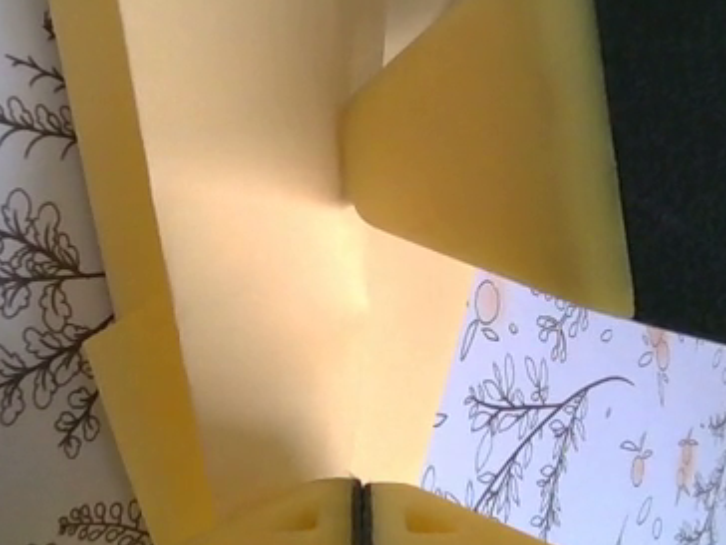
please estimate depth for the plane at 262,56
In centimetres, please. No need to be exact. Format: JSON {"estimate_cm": 10}
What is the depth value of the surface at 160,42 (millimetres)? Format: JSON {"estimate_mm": 89}
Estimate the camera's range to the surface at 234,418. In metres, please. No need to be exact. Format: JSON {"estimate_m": 0.10}
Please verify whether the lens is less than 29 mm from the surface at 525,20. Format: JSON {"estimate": false}
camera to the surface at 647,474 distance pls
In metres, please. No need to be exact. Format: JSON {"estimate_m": 0.22}
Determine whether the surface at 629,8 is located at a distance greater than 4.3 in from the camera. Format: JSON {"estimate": false}
